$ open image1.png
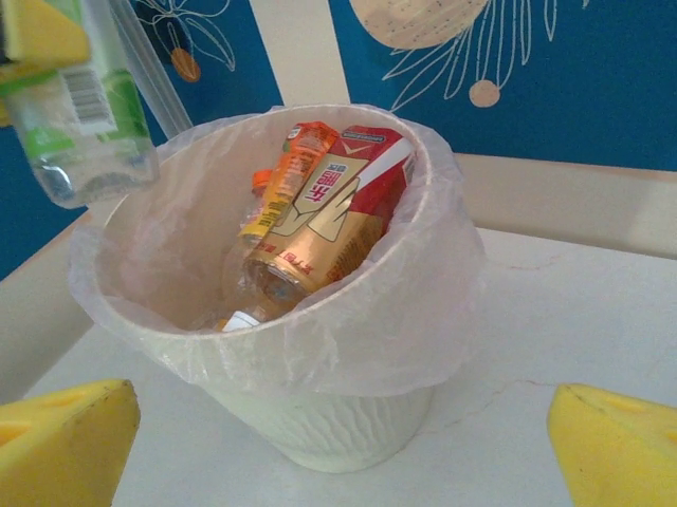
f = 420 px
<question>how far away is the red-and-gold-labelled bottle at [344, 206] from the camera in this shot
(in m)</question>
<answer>approximately 0.26 m</answer>
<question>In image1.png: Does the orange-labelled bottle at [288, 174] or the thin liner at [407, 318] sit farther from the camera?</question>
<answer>the orange-labelled bottle</answer>
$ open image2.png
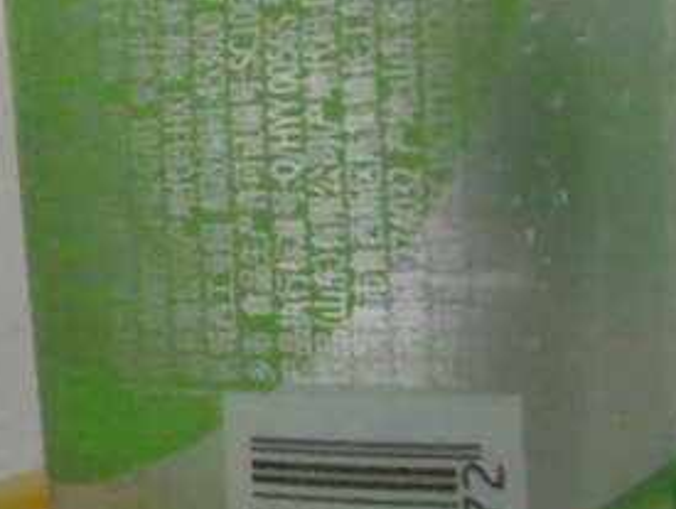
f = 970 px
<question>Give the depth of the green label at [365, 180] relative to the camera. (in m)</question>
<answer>approximately 0.06 m</answer>
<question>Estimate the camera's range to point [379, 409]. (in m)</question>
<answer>approximately 0.06 m</answer>
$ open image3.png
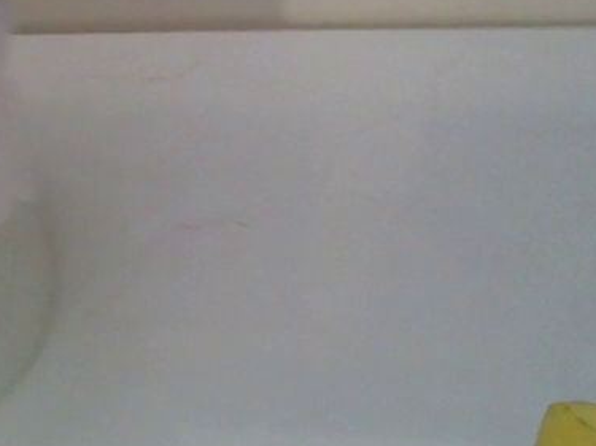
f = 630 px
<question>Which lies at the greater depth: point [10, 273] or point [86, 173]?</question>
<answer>point [86, 173]</answer>
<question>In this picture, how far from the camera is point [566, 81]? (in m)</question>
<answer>approximately 0.58 m</answer>
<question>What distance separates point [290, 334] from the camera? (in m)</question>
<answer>approximately 0.44 m</answer>
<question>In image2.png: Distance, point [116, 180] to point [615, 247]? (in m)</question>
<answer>approximately 0.03 m</answer>
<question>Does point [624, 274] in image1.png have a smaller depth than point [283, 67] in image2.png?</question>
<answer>nope</answer>
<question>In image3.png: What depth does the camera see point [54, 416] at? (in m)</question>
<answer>approximately 0.40 m</answer>
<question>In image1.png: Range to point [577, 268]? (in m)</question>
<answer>approximately 0.55 m</answer>
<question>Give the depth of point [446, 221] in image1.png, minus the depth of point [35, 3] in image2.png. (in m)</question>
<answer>0.18 m</answer>
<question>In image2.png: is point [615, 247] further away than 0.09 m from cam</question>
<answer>nope</answer>
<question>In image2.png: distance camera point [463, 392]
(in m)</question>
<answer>approximately 0.06 m</answer>
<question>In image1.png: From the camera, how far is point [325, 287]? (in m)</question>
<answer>approximately 0.23 m</answer>
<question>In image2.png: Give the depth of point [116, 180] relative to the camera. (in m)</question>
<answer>approximately 0.06 m</answer>
